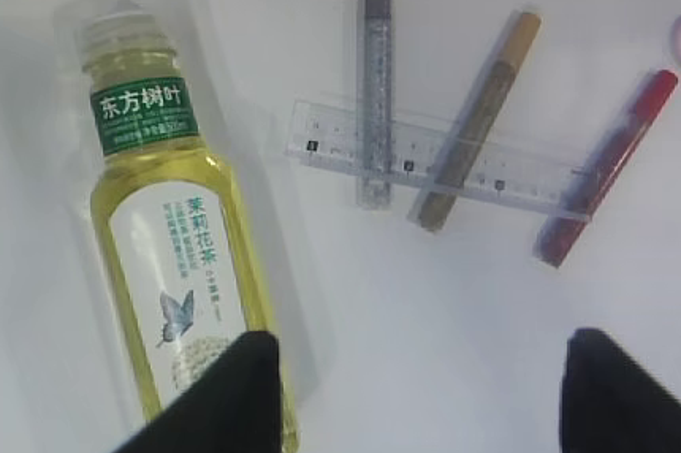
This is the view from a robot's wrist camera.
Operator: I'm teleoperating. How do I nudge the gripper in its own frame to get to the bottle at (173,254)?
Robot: left by 100 millimetres; down by 71 millimetres; forward by 186 millimetres
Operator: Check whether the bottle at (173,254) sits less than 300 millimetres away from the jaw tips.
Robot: yep
